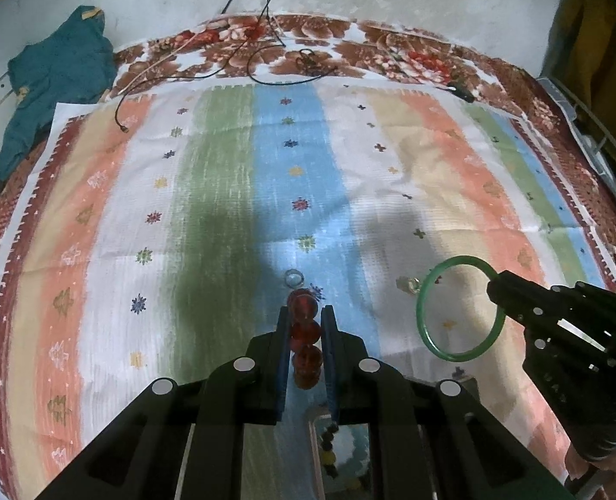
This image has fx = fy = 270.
point-to-point distance the surface at <128, 182>–the surface at <415, 147> (cm): 45
the surface at <128, 182> z distance from camera (cm): 31
foreground pick, the surface at <259, 131> vs the surface at <204, 250>: surface at <204, 250>
the surface at <415, 147> distance to camera (cm): 39
